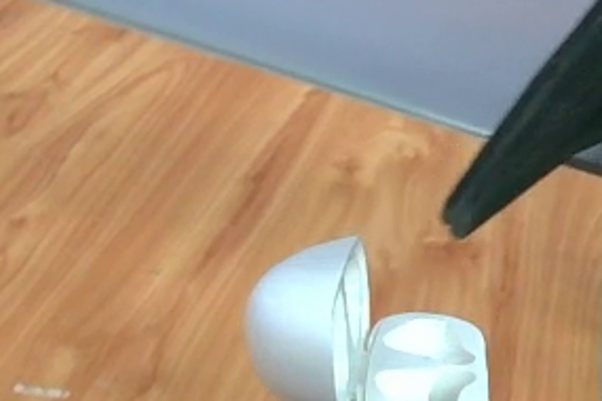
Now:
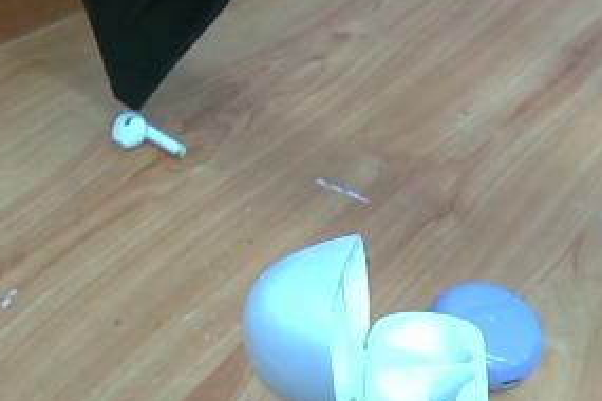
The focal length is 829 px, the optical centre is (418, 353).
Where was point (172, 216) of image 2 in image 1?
out of view
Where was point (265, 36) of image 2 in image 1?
out of view
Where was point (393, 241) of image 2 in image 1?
out of view
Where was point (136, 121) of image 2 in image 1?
out of view
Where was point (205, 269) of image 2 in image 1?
out of view
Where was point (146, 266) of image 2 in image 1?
out of view
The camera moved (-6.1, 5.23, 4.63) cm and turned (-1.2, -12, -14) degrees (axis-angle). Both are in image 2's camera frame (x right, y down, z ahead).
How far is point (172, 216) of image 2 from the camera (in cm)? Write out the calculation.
In image 1: out of view, so can't triangulate
Depth ≈ 35.7 cm
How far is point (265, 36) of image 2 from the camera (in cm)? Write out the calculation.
In image 1: out of view, so can't triangulate
Depth ≈ 45.8 cm
